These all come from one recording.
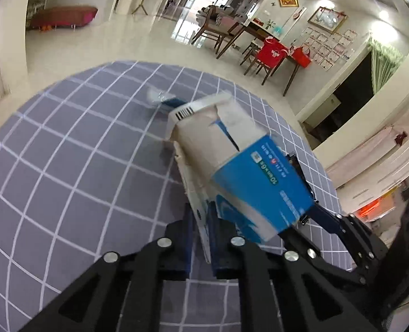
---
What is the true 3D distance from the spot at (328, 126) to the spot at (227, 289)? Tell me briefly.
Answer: Looks like 357.4 centimetres.
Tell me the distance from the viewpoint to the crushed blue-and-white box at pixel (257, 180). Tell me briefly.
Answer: Its depth is about 11.4 centimetres.
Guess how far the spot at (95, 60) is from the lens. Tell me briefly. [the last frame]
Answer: Depth: 121.6 centimetres.
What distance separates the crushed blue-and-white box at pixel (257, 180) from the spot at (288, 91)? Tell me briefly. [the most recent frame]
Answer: Just about 336.2 centimetres.
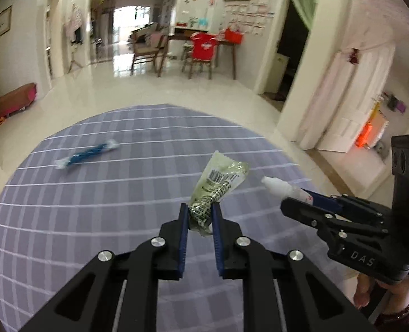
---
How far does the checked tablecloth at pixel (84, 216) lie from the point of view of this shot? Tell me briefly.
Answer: Depth: 16.2 centimetres.
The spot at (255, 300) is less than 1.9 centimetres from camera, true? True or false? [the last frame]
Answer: False.
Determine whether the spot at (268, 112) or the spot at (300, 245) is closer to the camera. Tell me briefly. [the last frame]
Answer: The spot at (300, 245), it seems.
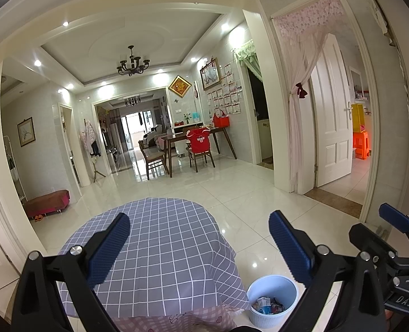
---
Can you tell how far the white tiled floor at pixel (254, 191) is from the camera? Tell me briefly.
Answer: Its depth is about 220.5 centimetres.
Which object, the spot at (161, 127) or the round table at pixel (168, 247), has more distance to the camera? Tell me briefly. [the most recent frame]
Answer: Farther: the spot at (161, 127)
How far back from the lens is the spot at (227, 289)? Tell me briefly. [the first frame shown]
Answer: Looks like 10.9 centimetres.
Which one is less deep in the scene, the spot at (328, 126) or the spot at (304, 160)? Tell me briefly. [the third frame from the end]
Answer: The closer one is the spot at (304, 160).
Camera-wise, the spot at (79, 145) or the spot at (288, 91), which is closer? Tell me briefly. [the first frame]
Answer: The nearer one is the spot at (79, 145).
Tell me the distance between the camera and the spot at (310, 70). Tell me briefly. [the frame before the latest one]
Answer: I'd say 127.5 centimetres.
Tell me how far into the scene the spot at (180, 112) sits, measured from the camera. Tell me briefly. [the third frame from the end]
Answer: About 12.5 centimetres from the camera.
